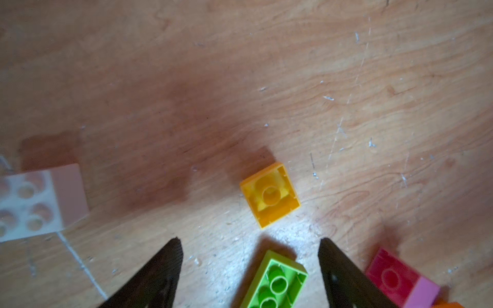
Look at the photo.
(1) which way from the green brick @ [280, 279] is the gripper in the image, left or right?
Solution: Left.
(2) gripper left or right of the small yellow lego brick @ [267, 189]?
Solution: Left.
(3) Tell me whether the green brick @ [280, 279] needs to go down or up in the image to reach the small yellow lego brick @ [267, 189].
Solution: Up.
